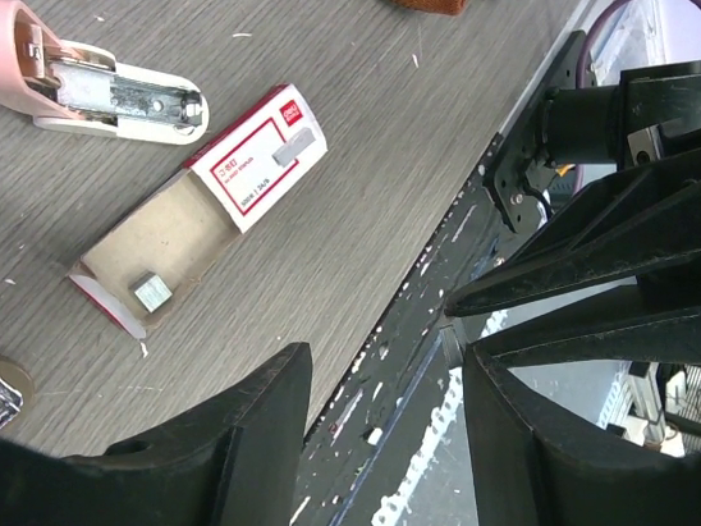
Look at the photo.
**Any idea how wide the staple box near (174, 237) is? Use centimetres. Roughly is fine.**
It's about 4cm across.

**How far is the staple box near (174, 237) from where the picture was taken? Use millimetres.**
About 222mm.

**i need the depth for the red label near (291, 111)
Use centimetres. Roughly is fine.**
Close to 24cm.

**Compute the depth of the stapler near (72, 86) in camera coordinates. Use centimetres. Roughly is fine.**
Roughly 17cm from the viewpoint.

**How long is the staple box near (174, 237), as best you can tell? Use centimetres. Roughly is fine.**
Looks like 13cm.

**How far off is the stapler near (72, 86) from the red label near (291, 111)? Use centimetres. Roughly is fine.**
Around 10cm.

